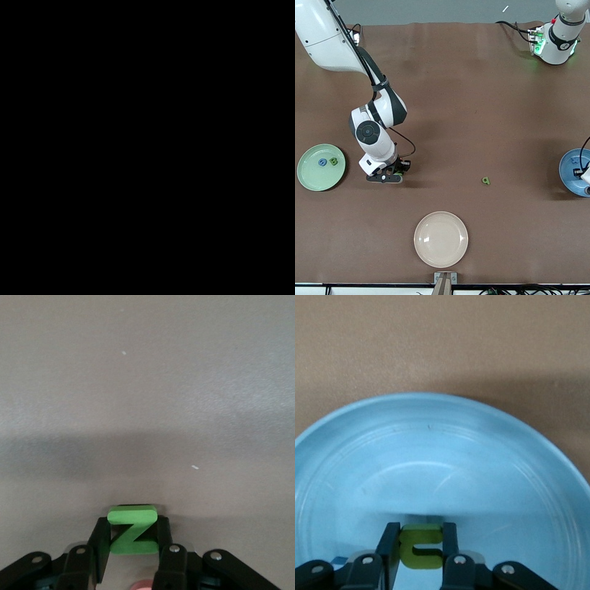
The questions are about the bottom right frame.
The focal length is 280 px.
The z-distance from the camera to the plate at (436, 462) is 0.160 metres.
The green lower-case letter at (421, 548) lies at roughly 0.150 metres from the camera.
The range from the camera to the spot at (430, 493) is 0.165 metres.
